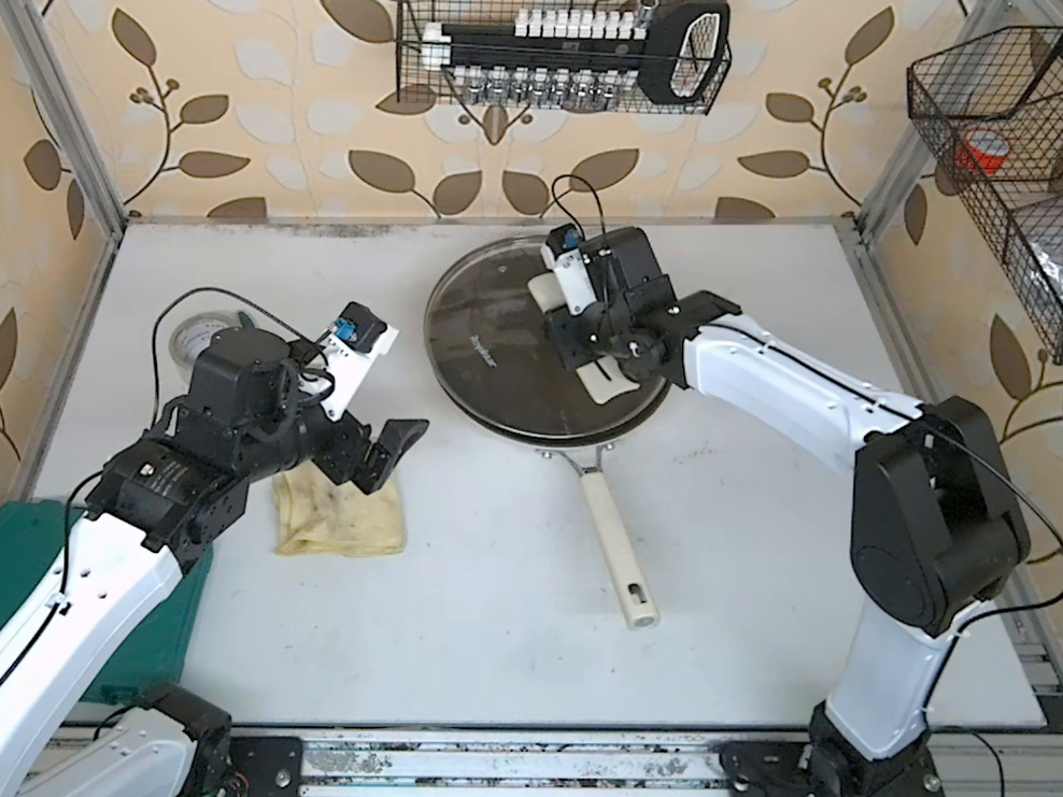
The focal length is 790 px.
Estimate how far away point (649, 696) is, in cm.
82.4
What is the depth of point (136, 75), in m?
1.06
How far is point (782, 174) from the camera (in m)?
1.20
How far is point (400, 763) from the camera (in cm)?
76.6
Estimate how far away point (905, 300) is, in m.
1.19
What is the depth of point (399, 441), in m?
0.64
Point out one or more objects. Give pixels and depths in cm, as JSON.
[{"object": "black white tool in basket", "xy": [549, 53], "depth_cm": 84.7}]
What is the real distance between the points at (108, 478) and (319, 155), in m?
0.73
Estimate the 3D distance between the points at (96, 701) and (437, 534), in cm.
38.1
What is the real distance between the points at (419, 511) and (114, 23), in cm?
72.3
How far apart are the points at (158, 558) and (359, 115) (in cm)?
75.9
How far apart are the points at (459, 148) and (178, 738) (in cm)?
81.2
